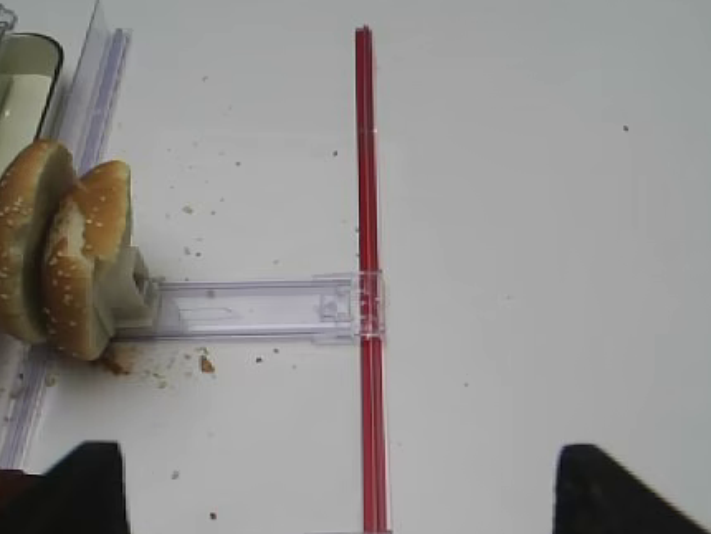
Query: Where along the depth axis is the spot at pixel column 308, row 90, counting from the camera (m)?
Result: ~0.482 m.
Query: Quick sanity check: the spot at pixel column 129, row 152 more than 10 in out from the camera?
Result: Yes.
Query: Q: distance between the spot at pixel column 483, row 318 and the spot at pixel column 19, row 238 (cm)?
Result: ~20.7 cm.
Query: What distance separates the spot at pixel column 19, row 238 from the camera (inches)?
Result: ~12.4 in.
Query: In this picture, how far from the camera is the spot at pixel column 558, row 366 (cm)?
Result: ~36.8 cm.
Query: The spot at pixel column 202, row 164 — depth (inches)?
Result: ~17.5 in.
